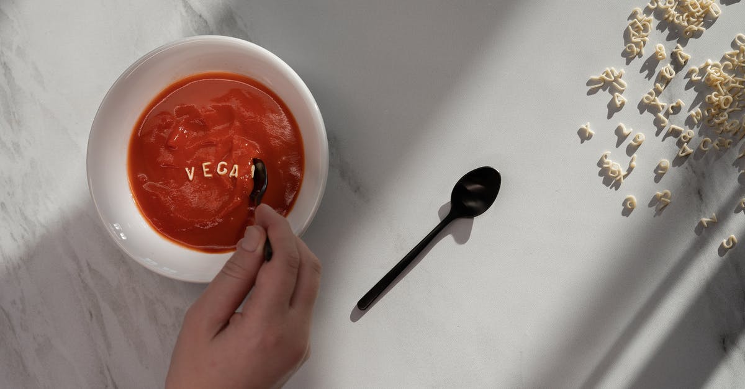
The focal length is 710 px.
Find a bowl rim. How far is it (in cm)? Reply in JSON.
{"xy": [282, 69], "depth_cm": 61.8}
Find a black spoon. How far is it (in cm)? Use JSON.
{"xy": [459, 206], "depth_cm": 66.3}
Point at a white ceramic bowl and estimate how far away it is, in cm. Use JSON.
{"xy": [134, 105], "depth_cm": 63.7}
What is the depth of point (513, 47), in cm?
67.5
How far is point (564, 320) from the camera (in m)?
0.671
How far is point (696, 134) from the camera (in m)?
0.674
